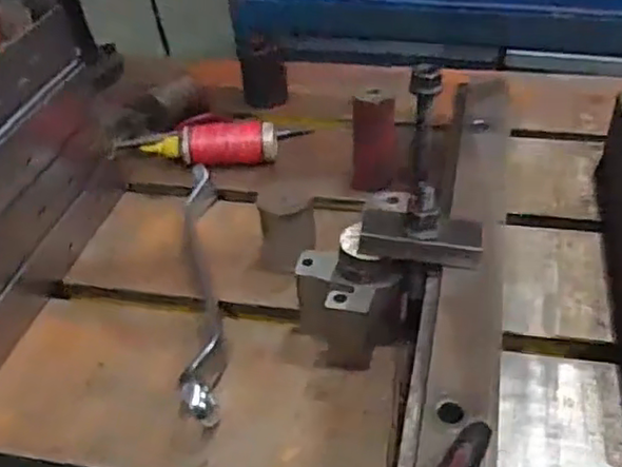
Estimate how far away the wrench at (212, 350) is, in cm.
54.1
